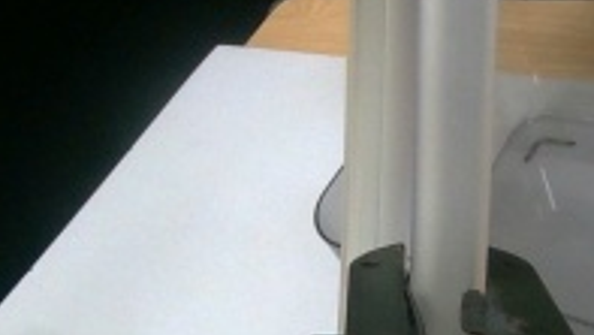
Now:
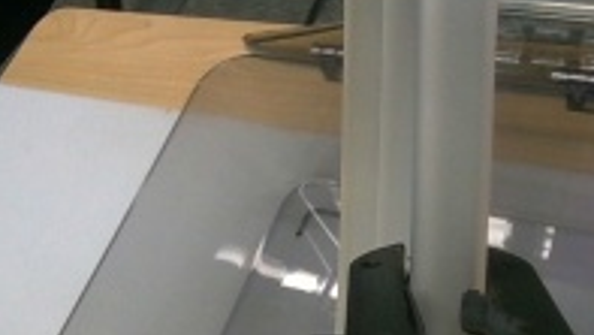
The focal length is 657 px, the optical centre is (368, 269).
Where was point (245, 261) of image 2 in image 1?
hidden
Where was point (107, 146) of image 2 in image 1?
[341, 92]
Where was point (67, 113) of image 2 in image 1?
[306, 67]
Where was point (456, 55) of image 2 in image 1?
moved
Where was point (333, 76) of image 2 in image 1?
out of view
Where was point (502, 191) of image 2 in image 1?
out of view
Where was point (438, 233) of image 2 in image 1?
moved
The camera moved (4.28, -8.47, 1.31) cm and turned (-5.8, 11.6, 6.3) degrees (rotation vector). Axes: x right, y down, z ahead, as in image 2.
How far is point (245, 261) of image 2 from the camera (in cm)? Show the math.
Match in image 1: hidden, so can't triangulate
Depth ≈ 35.4 cm
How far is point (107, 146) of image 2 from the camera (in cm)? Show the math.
Match in image 1: (341, 92)
Lens distortion: small
Corrected for the turn = (341, 92) rotated by (5.8, -11.6, -6.3) degrees = (177, 23)
Disparity in y = 23 − 146 = -123 px
Pixels from centre = 23 − 269 = -246 px
Depth = (focal length × move down − pixels from centre × move ahead) / disparity = (657 × (-8.47) − (-246) × 1.31) / (-123) = (-5564.79 − (-322.26)) / (-123) = -5242.53 / (-123) = 42.6 cm
